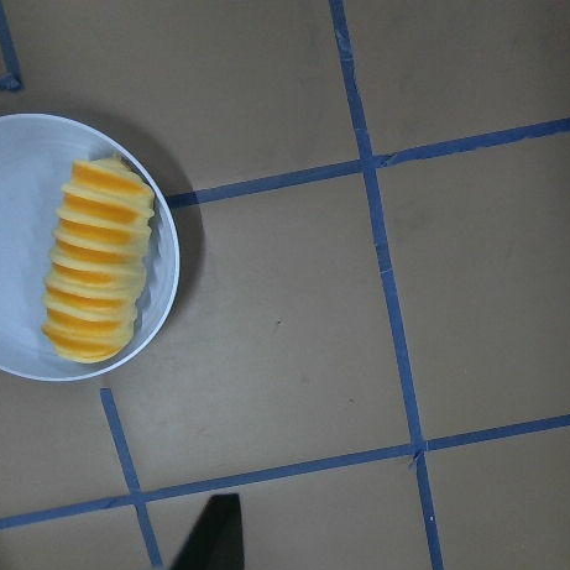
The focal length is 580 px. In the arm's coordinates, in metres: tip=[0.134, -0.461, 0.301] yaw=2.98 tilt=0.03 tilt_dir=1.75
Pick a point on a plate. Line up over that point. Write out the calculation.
Plate: pixel (10, 247)
Spot straight below the gripper: (381, 314)
Error right in the image: about -0.291 m
Error up in the image: about 0.061 m
Image right, in the arm's axes = (cos(yaw), sin(yaw)) = (cos(2.98), sin(2.98)) = (-0.987, 0.161)
Image up, in the arm's axes = (-sin(yaw), cos(yaw)) = (-0.161, -0.987)
Move = error right * image right + error up * image up = -0.291 * (-0.987, 0.161) + 0.061 * (-0.161, -0.987) = (0.277, -0.107) m
New position = tip + move = (0.134, -0.461) + (0.277, -0.107) = (0.411, -0.568) m
Distance to move = sqrt(0.277^2 + (-0.107)^2) = 0.297 m
Lined up to begin with (within 0.02 m)? 0.297 >= 0.02, so no
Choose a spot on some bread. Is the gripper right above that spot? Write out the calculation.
Bread: pixel (94, 260)
Spot straight below the gripper: (381, 314)
Error right in the image: about -0.205 m
Error up in the image: about 0.053 m
Image right, in the arm's axes = (cos(yaw), sin(yaw)) = (cos(2.98), sin(2.98)) = (-0.987, 0.161)
Image up, in the arm's axes = (-sin(yaw), cos(yaw)) = (-0.161, -0.987)
Move = error right * image right + error up * image up = -0.205 * (-0.987, 0.161) + 0.053 * (-0.161, -0.987) = (0.194, -0.085) m
New position = tip + move = (0.134, -0.461) + (0.194, -0.085) = (0.328, -0.546) m
Distance to move = sqrt(0.194^2 + (-0.085)^2) = 0.212 m
Lined up (within 0.02 m)? 0.212 >= 0.02, so no
